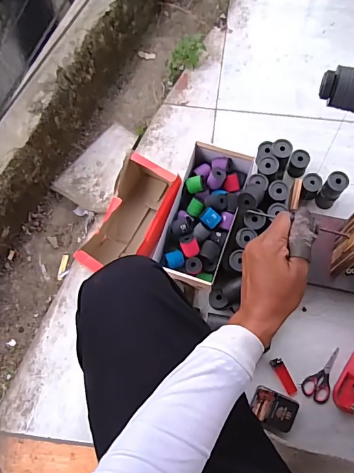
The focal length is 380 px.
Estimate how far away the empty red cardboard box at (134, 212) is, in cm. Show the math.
Opposite edges: (154, 163), (93, 272)
True span ≈ 27.7 cm
Apparent span = √((154 − 93)² + (272 − 163)²) = 125 px
Depth = focal length × true span / apparent span = 380 × 27.7 / 125 = 84.2 cm
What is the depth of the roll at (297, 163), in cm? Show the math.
Opposite edges: (297, 149), (297, 178)
True span ≈ 6.4 cm
Apparent span = 178 − 149 = 29 px
Depth = focal length × true span / apparent span = 380 × 6.4 / 29 = 83.9 cm
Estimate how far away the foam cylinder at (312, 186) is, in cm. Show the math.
Opposite edges: (311, 172), (311, 200)
True span ≈ 6.1 cm
Apparent span = 200 − 172 = 28 px
Depth = focal length × true span / apparent span = 380 × 6.1 / 28 = 82.8 cm
